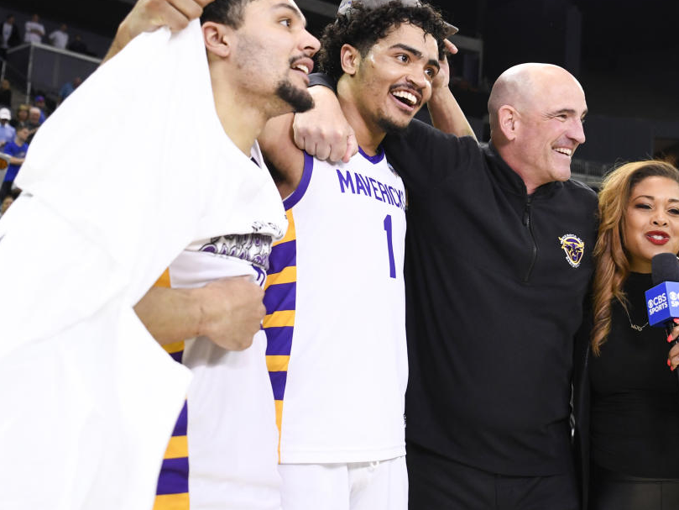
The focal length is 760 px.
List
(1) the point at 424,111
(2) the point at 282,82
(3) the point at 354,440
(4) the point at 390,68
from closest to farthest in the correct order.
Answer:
(2) the point at 282,82 → (3) the point at 354,440 → (4) the point at 390,68 → (1) the point at 424,111

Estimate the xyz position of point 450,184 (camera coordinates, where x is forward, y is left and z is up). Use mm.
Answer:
(2195, -324, 206)

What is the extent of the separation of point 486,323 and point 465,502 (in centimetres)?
50

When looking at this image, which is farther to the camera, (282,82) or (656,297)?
(656,297)

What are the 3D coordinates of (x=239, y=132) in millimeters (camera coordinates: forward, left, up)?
(1477, 192, 236)

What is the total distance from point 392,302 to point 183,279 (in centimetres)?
69

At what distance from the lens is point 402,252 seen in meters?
2.03

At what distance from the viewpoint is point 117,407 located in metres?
1.07

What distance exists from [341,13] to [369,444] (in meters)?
1.28

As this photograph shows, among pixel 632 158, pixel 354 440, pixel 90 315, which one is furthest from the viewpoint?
pixel 632 158

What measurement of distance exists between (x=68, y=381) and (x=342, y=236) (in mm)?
891

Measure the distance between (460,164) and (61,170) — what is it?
1.36m

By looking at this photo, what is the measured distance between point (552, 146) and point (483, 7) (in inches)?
721

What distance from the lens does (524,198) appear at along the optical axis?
2281 mm

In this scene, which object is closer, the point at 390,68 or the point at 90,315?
the point at 90,315

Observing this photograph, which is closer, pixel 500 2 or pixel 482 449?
pixel 482 449

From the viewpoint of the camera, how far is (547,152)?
88.6 inches

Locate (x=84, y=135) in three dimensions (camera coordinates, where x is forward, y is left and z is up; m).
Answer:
(1.14, 0.37, 0.17)

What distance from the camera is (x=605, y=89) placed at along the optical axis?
2338cm

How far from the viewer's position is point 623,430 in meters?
2.17

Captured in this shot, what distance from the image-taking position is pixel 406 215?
7.37 ft

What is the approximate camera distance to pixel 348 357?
5.81 ft

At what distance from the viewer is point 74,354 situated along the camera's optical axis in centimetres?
106
